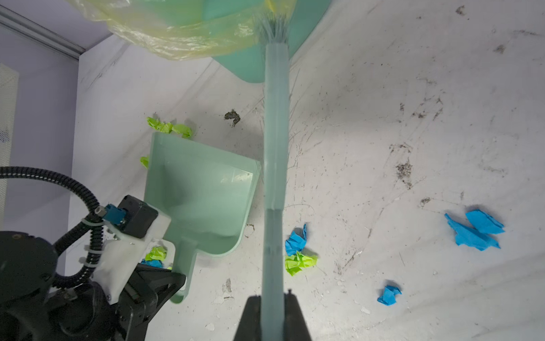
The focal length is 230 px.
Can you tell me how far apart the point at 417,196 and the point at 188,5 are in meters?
0.273

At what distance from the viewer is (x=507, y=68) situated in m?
0.227

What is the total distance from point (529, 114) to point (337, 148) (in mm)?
174

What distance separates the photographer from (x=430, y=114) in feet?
0.822

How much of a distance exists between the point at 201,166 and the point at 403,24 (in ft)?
0.989

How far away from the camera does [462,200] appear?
0.754 ft

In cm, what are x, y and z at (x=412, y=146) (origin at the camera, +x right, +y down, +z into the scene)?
(15.4, -2.5, 25.5)

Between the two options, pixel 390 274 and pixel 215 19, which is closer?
pixel 215 19

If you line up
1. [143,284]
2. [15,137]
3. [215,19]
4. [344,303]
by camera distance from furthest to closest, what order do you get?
[15,137] → [344,303] → [143,284] → [215,19]

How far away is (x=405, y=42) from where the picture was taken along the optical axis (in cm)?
27.1

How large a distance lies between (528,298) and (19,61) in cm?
96.8

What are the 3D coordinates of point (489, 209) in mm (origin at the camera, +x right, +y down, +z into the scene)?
(207, 36, 220)

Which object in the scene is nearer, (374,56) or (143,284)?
(143,284)

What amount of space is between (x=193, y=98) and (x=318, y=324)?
388 mm

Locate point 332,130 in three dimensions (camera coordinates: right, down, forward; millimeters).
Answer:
(76, -48, 296)

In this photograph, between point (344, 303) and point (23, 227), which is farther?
point (23, 227)

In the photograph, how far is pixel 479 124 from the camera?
0.759 feet

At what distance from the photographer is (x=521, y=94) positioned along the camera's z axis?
22.0 centimetres

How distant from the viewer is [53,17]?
541 mm

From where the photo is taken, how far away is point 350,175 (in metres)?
0.280

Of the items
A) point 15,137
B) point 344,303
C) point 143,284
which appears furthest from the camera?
point 15,137

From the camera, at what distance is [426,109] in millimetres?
253

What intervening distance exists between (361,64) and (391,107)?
0.214 ft
